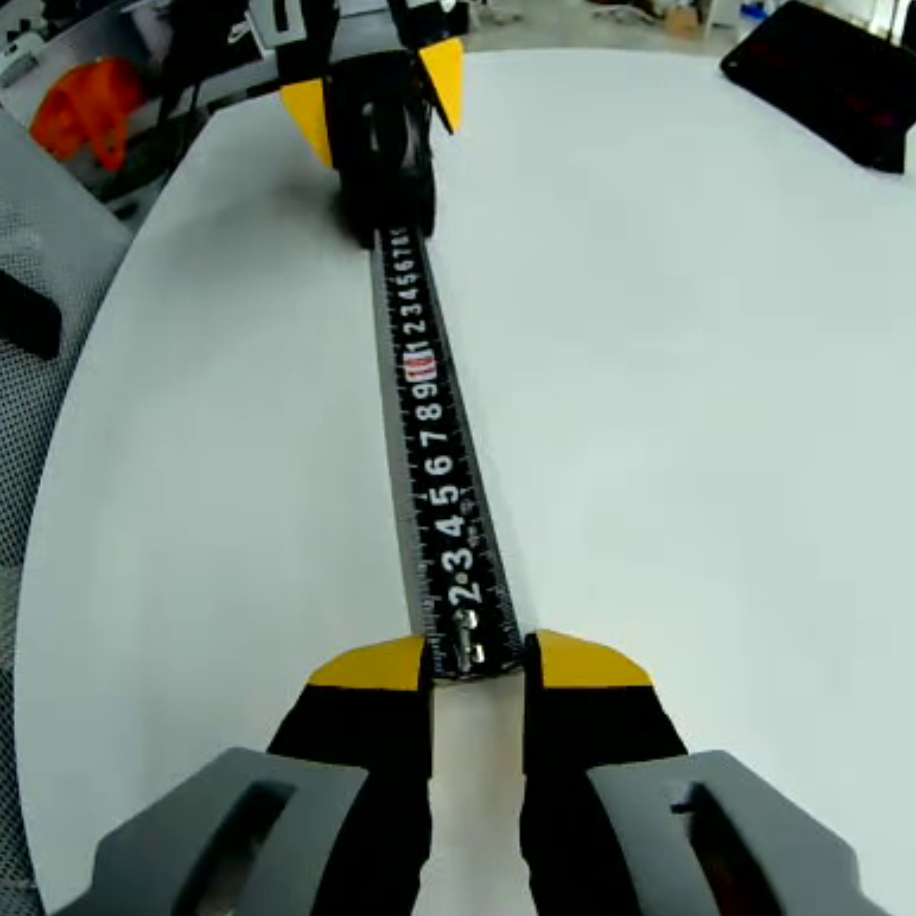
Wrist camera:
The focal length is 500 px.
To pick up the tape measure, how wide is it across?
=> Somewhere near 0.026 m.
